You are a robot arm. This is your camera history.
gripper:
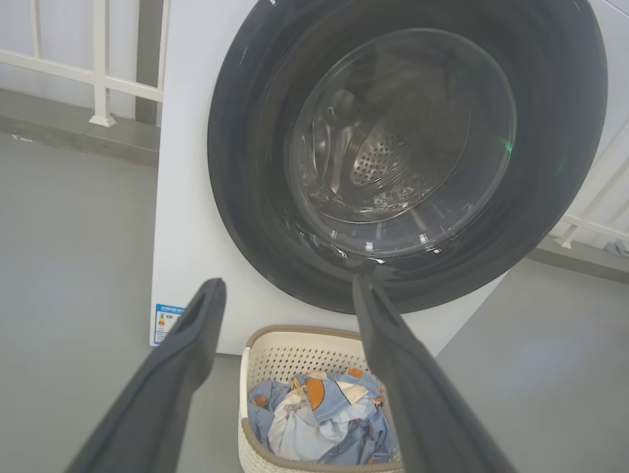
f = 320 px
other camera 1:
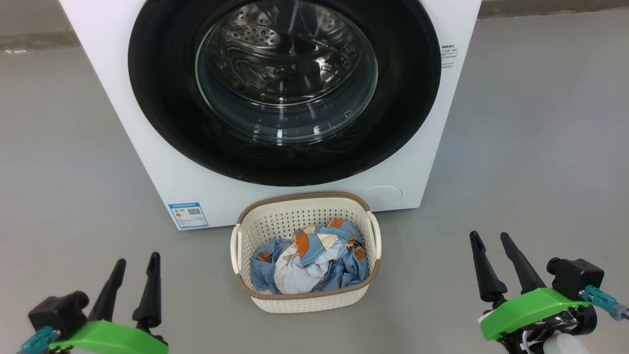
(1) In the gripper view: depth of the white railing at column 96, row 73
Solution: 36.6 inches
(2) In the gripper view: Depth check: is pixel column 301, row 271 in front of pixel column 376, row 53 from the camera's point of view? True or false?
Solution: False
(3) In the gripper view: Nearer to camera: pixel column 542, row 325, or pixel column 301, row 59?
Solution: Pixel column 301, row 59
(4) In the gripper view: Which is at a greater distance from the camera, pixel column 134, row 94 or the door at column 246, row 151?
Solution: Pixel column 134, row 94
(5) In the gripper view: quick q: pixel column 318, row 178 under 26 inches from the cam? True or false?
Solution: True
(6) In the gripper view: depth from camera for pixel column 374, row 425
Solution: 20.3 inches
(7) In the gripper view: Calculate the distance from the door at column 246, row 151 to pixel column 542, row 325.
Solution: 46.1 inches
